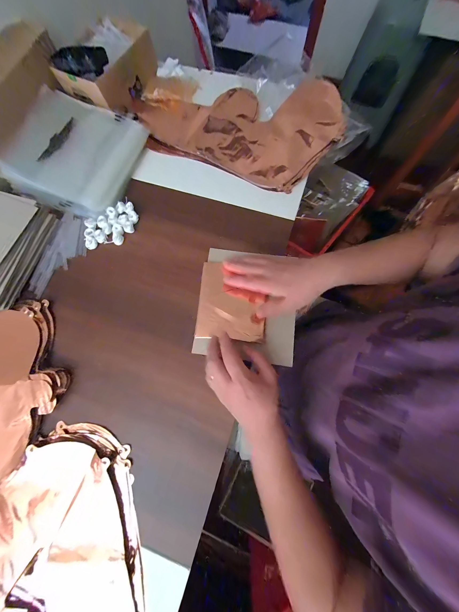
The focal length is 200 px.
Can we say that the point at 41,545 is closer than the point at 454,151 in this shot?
Yes

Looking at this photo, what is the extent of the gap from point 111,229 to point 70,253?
0.291 ft

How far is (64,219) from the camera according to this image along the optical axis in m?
0.387

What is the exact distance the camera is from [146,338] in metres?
0.351

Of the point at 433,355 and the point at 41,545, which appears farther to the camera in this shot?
the point at 41,545

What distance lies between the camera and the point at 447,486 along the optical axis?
0.142 meters

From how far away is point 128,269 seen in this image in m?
0.376

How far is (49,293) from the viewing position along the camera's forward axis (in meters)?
0.361

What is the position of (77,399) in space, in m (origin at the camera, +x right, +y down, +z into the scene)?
(-0.246, 0.152, 0.319)

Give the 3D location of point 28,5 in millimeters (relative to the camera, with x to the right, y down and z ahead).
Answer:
(-542, -812, 534)

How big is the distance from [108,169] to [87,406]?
0.467 meters

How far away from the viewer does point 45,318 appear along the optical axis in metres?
0.348

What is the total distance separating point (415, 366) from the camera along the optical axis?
19.3 cm

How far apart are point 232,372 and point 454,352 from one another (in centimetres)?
21.7

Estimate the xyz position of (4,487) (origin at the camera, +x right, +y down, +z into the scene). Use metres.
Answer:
(-0.328, 0.264, 0.287)

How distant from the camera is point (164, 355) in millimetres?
343

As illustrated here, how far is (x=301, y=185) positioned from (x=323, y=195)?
0.336 m

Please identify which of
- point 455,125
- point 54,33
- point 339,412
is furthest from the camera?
point 54,33

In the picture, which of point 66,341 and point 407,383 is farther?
point 66,341

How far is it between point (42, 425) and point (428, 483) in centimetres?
47.3

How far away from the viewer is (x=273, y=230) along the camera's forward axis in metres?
0.378

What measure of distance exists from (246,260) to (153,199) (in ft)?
0.760

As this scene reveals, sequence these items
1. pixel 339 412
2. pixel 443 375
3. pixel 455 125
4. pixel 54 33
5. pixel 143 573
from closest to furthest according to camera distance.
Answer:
1. pixel 443 375
2. pixel 339 412
3. pixel 143 573
4. pixel 455 125
5. pixel 54 33
